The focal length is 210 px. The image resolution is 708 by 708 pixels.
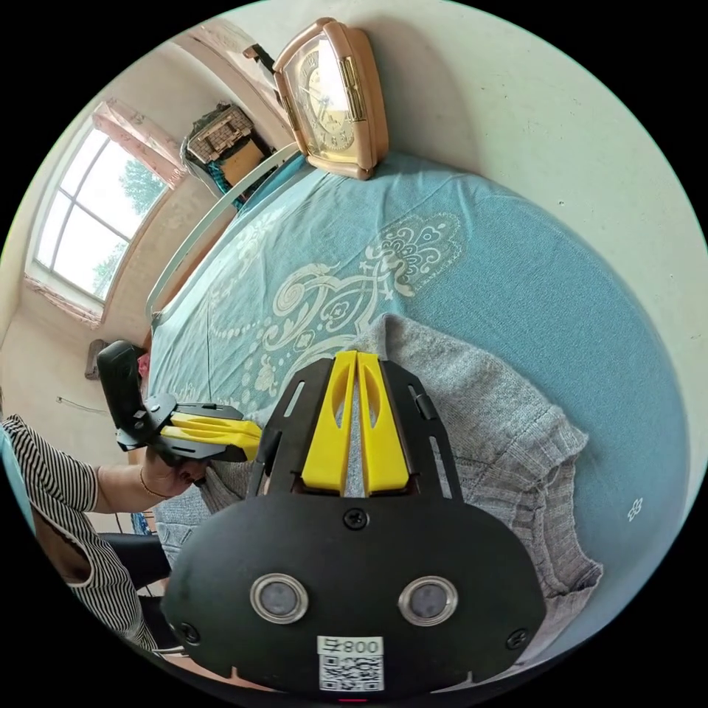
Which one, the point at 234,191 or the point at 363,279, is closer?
the point at 363,279

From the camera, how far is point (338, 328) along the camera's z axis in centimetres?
22.2

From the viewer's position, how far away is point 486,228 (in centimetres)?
17.4

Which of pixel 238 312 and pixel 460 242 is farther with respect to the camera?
pixel 238 312

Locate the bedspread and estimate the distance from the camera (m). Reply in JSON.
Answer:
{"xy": [516, 295], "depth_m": 0.148}

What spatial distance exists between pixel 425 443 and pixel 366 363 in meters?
0.054

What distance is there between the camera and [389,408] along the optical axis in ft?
0.273

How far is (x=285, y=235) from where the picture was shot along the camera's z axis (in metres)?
0.324

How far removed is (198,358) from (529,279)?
51.7 centimetres

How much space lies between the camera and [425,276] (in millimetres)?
193

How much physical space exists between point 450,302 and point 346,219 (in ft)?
0.692

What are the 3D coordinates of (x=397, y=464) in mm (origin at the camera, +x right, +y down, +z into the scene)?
(15, 35, 63)

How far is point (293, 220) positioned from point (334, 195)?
0.295 ft

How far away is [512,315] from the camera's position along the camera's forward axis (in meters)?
0.147

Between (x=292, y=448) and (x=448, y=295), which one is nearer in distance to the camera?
(x=292, y=448)

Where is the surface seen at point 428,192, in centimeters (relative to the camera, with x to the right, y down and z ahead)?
(10.6, -23.2, 22.2)

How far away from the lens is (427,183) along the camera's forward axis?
22.6 cm

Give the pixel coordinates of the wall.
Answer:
(575,125)

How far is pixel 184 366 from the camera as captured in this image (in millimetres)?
367
